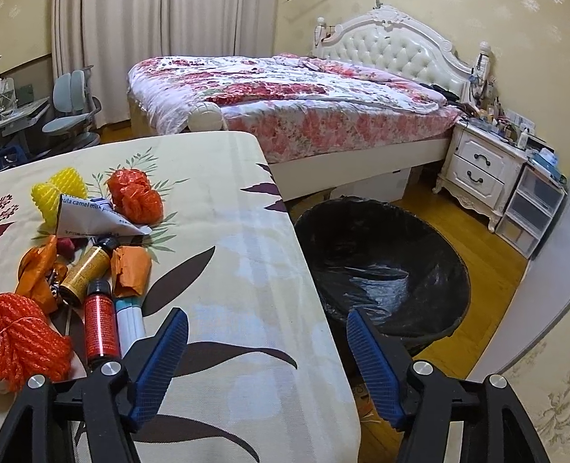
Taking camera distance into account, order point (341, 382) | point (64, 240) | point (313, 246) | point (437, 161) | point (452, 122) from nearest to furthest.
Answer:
point (341, 382), point (64, 240), point (313, 246), point (452, 122), point (437, 161)

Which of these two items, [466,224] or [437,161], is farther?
[437,161]

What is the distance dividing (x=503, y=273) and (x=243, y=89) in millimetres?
1549

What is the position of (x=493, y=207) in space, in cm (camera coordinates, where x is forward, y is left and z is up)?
(143.0, -134.4, 16.6)

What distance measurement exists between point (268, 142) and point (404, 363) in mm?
840

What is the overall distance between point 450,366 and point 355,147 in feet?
3.05

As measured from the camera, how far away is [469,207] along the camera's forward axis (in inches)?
62.74

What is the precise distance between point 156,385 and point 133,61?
3112mm

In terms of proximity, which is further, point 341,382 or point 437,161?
point 437,161

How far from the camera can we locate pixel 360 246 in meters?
0.50

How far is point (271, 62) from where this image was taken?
2.16 m

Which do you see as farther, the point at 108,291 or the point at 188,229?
the point at 188,229

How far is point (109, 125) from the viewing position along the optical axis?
2.42 metres

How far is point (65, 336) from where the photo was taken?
5.40 inches

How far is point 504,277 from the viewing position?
1167 millimetres

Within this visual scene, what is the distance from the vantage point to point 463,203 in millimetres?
1621

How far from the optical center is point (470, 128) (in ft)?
4.55

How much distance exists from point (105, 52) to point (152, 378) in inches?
121.91

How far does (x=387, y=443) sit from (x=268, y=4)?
3889 millimetres

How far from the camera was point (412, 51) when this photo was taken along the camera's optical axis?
1.81 metres

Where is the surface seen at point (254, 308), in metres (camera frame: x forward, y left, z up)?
(0.203, 0.022, -0.058)

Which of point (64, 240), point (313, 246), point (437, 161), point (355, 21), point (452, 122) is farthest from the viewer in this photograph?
point (355, 21)

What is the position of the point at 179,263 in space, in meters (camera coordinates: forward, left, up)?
(0.226, 0.090, -0.027)
